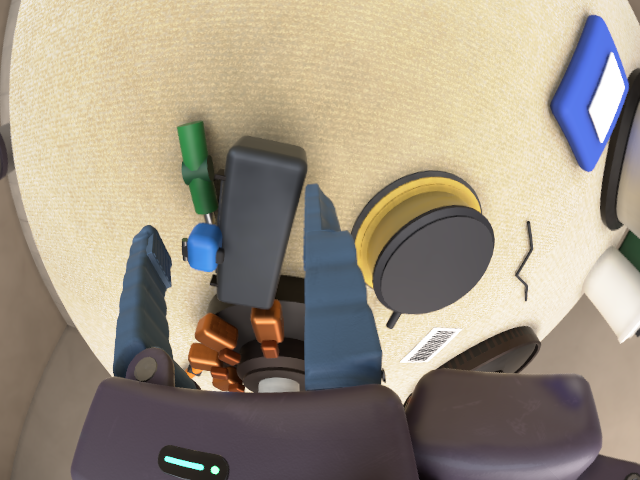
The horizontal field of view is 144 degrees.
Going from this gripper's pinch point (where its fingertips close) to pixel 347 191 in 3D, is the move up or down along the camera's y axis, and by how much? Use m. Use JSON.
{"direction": "up", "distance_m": 0.026}

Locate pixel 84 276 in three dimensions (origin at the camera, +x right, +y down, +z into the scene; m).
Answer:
(-0.403, 0.063, 0.300)

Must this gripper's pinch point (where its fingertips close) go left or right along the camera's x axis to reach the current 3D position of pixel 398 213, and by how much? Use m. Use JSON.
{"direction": "right", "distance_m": 0.090}

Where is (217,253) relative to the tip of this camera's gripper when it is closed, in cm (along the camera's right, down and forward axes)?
(-7.0, 3.6, -0.7)

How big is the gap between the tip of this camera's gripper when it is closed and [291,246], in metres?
0.114

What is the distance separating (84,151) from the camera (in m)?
0.196

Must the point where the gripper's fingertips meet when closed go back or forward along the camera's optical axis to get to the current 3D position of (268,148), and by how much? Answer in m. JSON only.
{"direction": "back", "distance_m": 0.019}

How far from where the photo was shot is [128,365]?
73 mm

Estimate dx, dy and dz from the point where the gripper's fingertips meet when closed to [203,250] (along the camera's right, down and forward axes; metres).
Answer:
(-0.078, 0.033, -0.014)

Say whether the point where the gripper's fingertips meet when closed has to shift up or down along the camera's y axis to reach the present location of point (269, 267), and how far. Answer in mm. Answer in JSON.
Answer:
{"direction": "down", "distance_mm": 49}

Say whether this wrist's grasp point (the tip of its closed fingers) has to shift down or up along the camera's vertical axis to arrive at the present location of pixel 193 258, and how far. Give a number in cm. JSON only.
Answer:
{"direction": "down", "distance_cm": 4.0}

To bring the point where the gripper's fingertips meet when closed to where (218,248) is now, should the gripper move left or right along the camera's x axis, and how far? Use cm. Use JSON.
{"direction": "left", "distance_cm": 7.0}

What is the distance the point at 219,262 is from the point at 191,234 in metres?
0.031

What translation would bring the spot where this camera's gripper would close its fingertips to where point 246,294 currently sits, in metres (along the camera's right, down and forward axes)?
(-0.062, 0.078, 0.042)

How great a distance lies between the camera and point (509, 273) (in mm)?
373

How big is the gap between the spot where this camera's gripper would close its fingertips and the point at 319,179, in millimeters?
72

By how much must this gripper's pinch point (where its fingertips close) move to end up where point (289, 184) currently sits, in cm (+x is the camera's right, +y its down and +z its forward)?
(-1.2, -1.4, -1.6)

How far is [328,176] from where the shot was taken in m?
0.253

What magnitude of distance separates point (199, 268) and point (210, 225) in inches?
1.41

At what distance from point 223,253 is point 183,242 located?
0.109 ft
